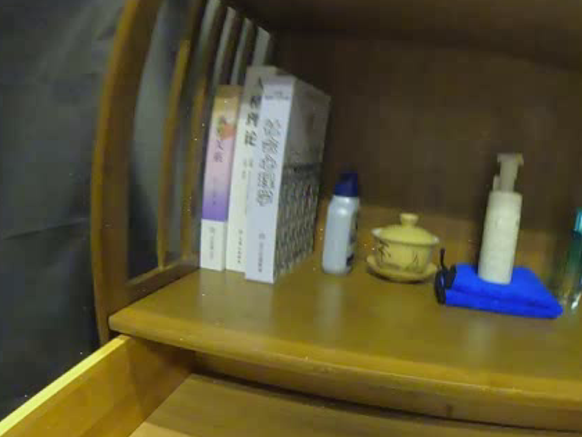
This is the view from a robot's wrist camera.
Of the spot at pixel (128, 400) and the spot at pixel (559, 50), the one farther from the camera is the spot at pixel (559, 50).
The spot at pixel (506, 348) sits 34.5 cm from the camera.
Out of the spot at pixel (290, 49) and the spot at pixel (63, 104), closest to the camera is the spot at pixel (290, 49).
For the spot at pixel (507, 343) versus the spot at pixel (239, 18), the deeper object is the spot at pixel (239, 18).
